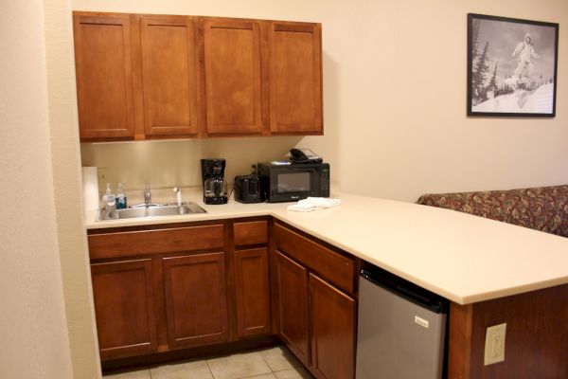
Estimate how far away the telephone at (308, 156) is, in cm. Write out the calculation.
Edges: (289, 157), (321, 158)
Actual size parallel to the image plane ≈ 22.3 cm
Size in pixels = sqrt((321 - 289)^2 + (158 - 157)^2) = 32 px
Focal length ≈ 450 px
Distance from the camera = focal length * actual size / size in pixels = 450 * 22.3 / 32 = 313.6 cm
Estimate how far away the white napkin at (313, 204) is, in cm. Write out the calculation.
Edges: (287, 209), (340, 200)
Actual size parallel to the image plane ≈ 32.1 cm
Size in pixels = sqrt((340 - 287)^2 + (209 - 200)^2) = 54 px
Distance from the camera = focal length * actual size / size in pixels = 450 * 32.1 / 54 = 267.5 cm
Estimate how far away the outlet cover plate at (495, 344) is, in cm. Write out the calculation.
Edges: (496, 324), (493, 364)
Actual size parallel to the image plane ≈ 11.6 cm
Size in pixels = sqrt((496 - 493)^2 + (364 - 324)^2) = 40 px
Distance from the camera = focal length * actual size / size in pixels = 450 * 11.6 / 40 = 130.5 cm
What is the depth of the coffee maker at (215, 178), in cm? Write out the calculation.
Edges: (212, 158), (215, 204)
Actual size parallel to the image plane ≈ 31.3 cm
Size in pixels = sqrt((215 - 212)^2 + (204 - 158)^2) = 46 px
Distance from the camera = focal length * actual size / size in pixels = 450 * 31.3 / 46 = 306.2 cm
